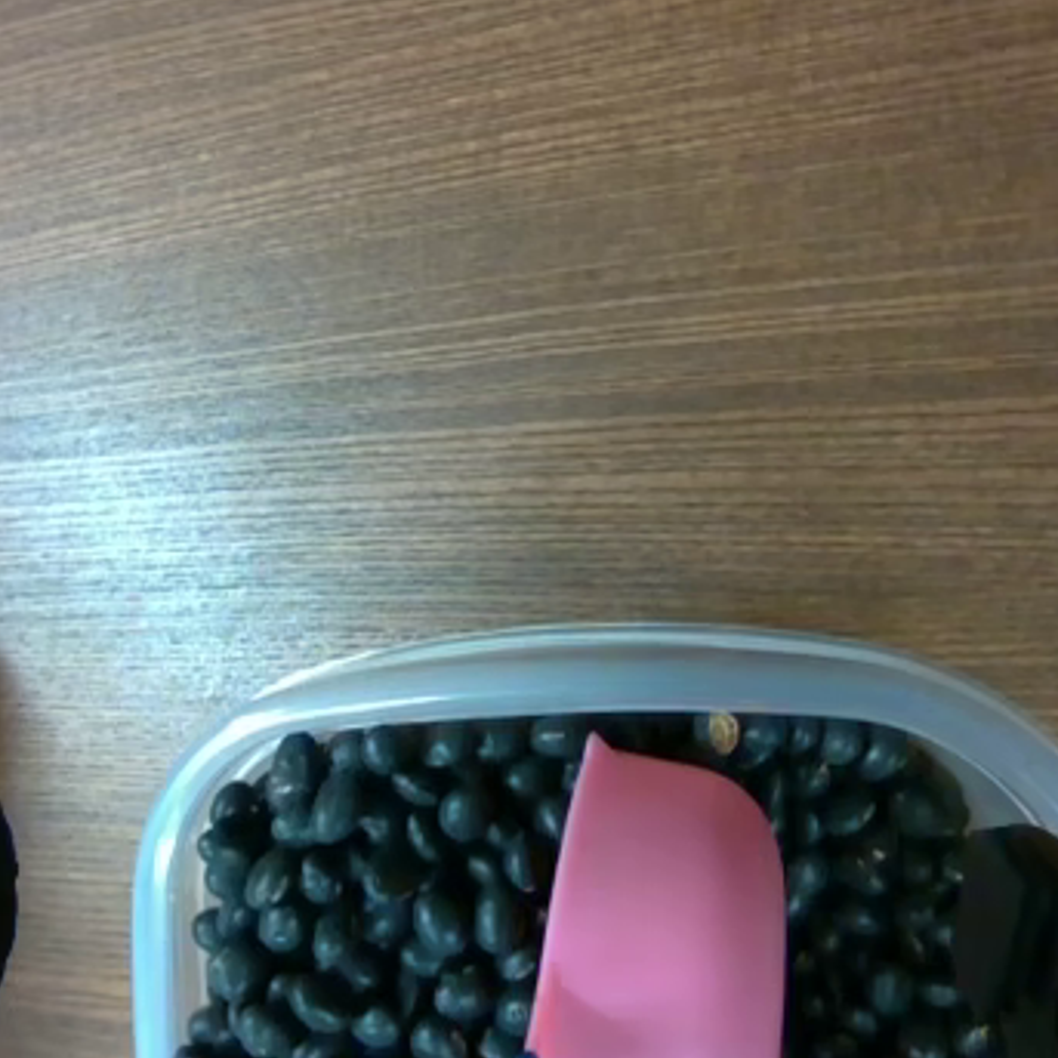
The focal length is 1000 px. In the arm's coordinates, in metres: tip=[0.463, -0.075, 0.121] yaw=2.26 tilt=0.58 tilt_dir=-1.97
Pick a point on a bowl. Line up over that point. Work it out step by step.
Bowl: pixel (556, 670)
Where the gripper would land: (626, 755)
Error right in the picture ≈ -0.010 m
Error up in the picture ≈ 0.013 m
Picture right, in the arm's axes = (cos(yaw), sin(yaw)) = (cos(2.26), sin(2.26)) = (-0.636, 0.772)
Picture up, in the arm's axes = (-sin(yaw), cos(yaw)) = (-0.772, -0.636)
Move = error right × picture right + error up × picture up = -0.010 × (-0.636, 0.772) + 0.013 × (-0.772, -0.636) = (-0.004, -0.016) m
Target = tip + move = (0.463, -0.075) + (-0.004, -0.016) = (0.459, -0.091) m
Length of the move = √((-0.004)² + (-0.016)²) = 0.016 m
Lined up before moving (within 0.02 m)? 0.016 < 0.02, so yes
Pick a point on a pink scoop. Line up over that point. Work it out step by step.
Pink scoop: pixel (667, 917)
Where the gripper would land: (626, 755)
Error right in the picture ≈ 0.008 m
Error up in the picture ≈ -0.021 m
Picture right, in the arm's axes = (cos(yaw), sin(yaw)) = (cos(2.26), sin(2.26)) = (-0.636, 0.772)
Picture up, in the arm's axes = (-sin(yaw), cos(yaw)) = (-0.772, -0.636)
Move = error right × picture right + error up × picture up = 0.008 × (-0.636, 0.772) + (-0.021) × (-0.772, -0.636) = (0.011, 0.020) m
Target = tip + move = (0.463, -0.075) + (0.011, 0.020) = (0.474, -0.055) m
Length of the move = √(0.011² + 0.020²) = 0.023 m
Lined up before moving (within 0.02 m)? 0.023 ≥ 0.02, so no
